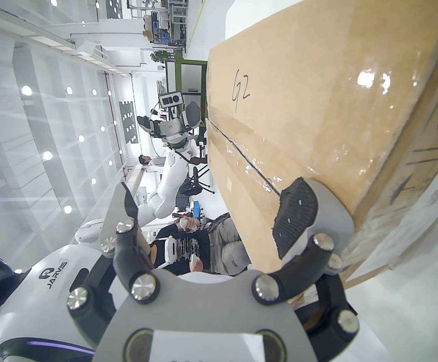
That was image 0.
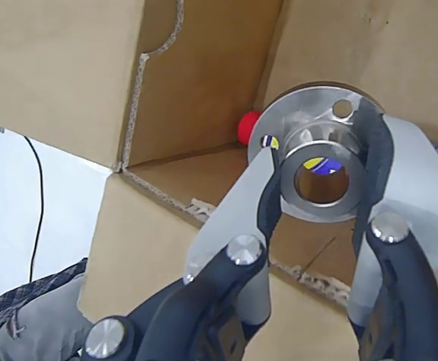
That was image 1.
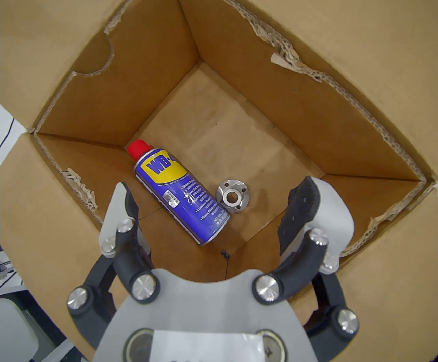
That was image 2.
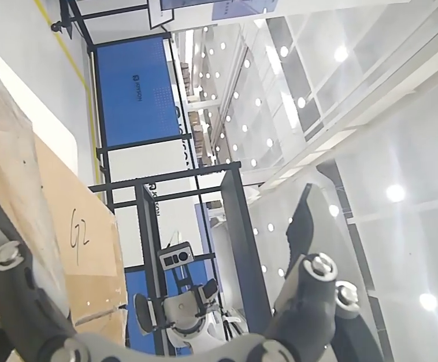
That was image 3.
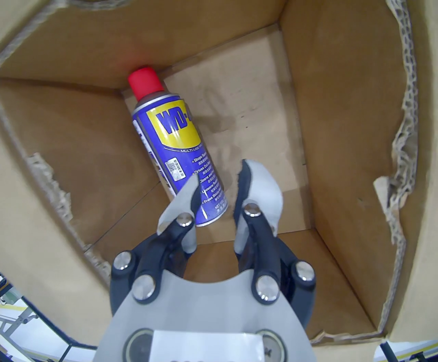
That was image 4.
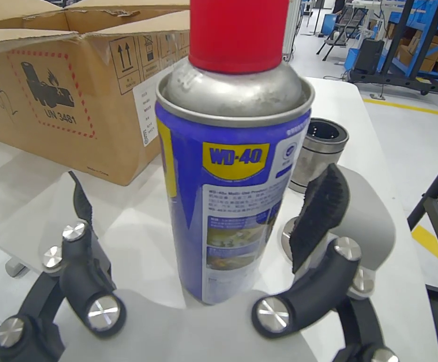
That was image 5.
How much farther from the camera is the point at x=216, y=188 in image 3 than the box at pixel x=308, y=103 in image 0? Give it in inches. 44.5 inches
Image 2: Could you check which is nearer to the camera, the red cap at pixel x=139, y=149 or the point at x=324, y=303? the point at x=324, y=303
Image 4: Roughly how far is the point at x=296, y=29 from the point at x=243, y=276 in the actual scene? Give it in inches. 7.7 inches
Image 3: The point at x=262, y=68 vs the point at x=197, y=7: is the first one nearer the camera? no
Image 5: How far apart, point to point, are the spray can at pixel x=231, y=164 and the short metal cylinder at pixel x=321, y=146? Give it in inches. 6.6 inches
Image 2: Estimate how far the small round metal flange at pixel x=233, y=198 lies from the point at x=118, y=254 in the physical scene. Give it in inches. 8.3 inches
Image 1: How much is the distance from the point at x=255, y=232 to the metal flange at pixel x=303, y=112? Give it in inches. 1.9 inches
